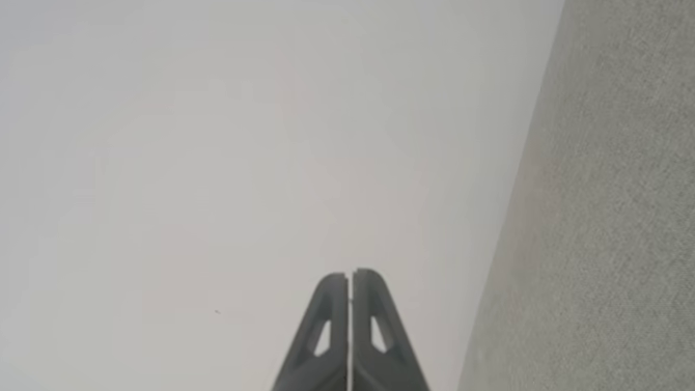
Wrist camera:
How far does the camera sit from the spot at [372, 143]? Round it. Approximately 24 in
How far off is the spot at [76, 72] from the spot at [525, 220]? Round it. Approximately 19 in
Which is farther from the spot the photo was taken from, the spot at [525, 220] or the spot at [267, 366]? The spot at [267, 366]
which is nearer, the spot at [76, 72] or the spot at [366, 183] The spot at [76, 72]
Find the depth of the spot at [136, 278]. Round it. Approximately 28 in
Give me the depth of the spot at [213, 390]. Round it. Approximately 33 in
